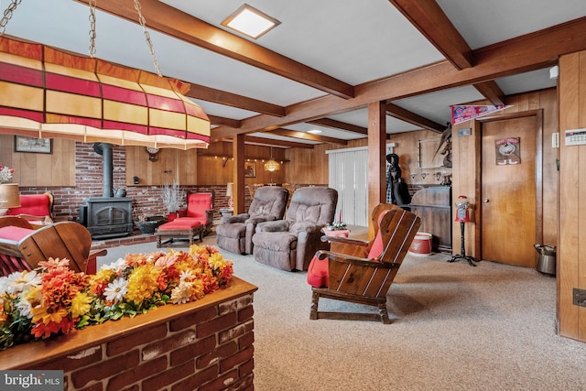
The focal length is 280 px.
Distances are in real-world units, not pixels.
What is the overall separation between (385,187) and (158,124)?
286 cm

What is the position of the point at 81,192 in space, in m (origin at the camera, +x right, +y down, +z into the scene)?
(-4.27, -0.06, 5.72)

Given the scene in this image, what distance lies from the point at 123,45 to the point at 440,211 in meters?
4.83

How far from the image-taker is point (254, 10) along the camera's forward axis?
202 centimetres

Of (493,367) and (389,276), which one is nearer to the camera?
(493,367)

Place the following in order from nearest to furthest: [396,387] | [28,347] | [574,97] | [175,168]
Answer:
[28,347] → [396,387] → [574,97] → [175,168]

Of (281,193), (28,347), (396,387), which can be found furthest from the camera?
(281,193)

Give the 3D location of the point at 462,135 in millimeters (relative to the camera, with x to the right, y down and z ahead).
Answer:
(2585, -920, 4301)

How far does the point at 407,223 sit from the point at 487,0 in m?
1.66

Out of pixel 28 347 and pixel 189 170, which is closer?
pixel 28 347

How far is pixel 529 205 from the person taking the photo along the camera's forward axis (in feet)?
12.7

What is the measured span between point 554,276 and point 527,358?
2.22m

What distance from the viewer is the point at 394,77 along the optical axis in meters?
3.24

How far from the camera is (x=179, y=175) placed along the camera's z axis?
7.08 meters

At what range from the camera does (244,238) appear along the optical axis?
4.54 meters

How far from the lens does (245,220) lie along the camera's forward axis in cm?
477

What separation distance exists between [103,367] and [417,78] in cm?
343

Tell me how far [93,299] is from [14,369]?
0.30 m

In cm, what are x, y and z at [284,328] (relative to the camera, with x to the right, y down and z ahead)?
(-7, 107, 228)

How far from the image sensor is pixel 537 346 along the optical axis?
6.61ft

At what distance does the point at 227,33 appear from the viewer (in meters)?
2.33

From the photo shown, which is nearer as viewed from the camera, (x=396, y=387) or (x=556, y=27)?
(x=396, y=387)

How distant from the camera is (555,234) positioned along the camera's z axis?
3602mm
